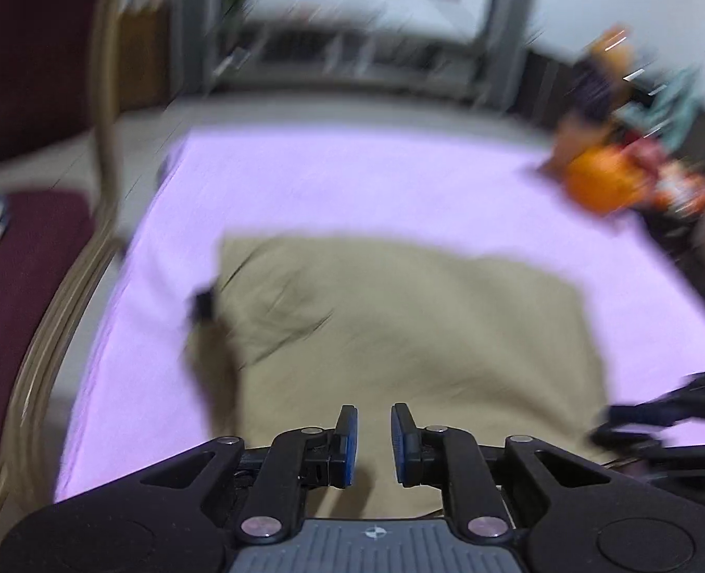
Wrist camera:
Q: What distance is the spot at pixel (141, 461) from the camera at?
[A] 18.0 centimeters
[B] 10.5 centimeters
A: A
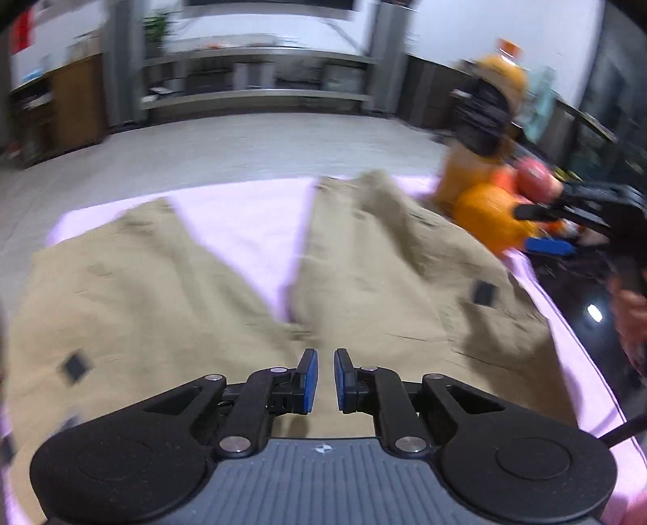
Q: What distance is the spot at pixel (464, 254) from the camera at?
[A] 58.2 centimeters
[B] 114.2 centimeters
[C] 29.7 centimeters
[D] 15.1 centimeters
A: C
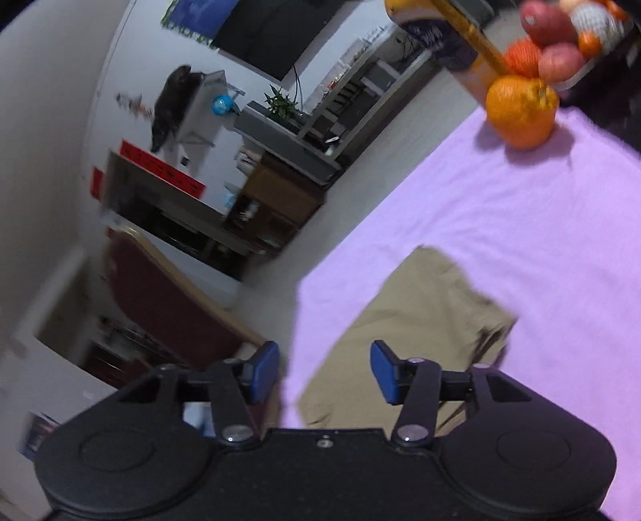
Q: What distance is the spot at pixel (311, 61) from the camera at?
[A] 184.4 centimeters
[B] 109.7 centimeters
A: A
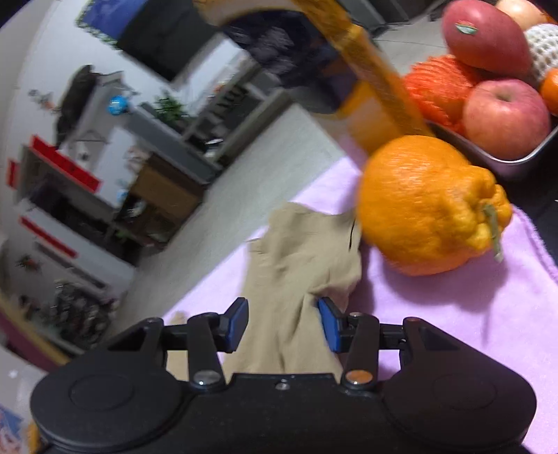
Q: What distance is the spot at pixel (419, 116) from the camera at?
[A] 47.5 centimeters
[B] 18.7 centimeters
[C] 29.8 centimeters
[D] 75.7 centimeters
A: B
